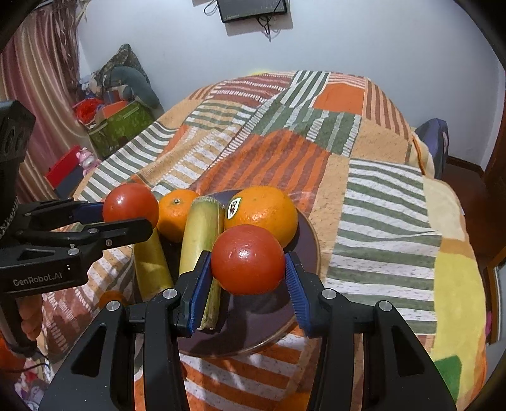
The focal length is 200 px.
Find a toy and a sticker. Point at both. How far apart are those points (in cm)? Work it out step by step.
Toy: pixel (87, 161), depth ≈ 70.7 cm
Sticker: pixel (234, 208), depth ≈ 16.5 cm
Gap across the image ≈ 81.4 cm
Depth gap = 70.7 - 16.5 = 54.2 cm
Total distance = √(gap across the image² + depth gap²) = √(81.4² + 54.2²) = 97.8 cm
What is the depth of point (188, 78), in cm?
115.2
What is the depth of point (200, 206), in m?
0.170
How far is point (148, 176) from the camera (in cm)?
32.7
